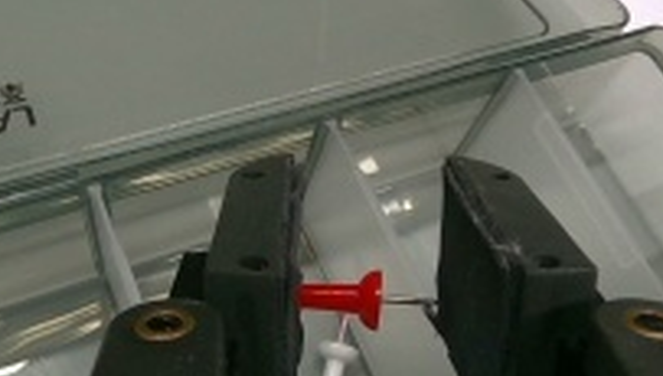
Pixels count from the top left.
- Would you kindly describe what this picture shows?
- Two black gripper jaws hold a red push pin above a clear plastic box with dividers, with a white push pin visible below.
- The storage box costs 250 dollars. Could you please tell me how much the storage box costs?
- The storage box costs 250 dollars.
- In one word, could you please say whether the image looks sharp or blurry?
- Blurry
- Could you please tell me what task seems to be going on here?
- A gripper seems to be picking up or placing a red push pin over a clear compartment box.
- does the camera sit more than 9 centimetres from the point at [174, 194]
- yes
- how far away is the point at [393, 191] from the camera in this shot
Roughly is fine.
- 19 centimetres
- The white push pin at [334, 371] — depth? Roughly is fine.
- 16 centimetres
